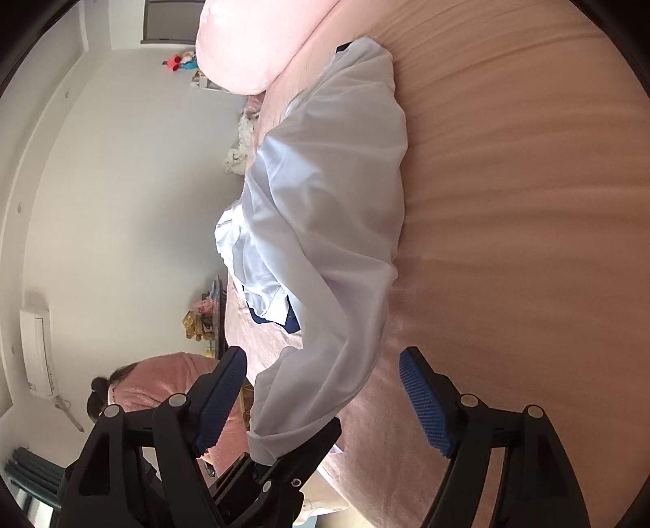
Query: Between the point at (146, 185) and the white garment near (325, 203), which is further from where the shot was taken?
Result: I think the point at (146, 185).
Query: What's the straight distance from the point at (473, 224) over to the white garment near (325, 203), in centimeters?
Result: It's about 8.8 centimeters.
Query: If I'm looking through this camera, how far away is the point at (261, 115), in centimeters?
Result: About 78.4 centimeters.
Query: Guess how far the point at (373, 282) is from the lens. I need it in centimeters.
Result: It's 14.2 centimeters away.
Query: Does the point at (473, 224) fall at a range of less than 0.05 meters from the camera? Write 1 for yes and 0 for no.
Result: 0
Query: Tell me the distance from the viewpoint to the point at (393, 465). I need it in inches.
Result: Around 5.4 inches.
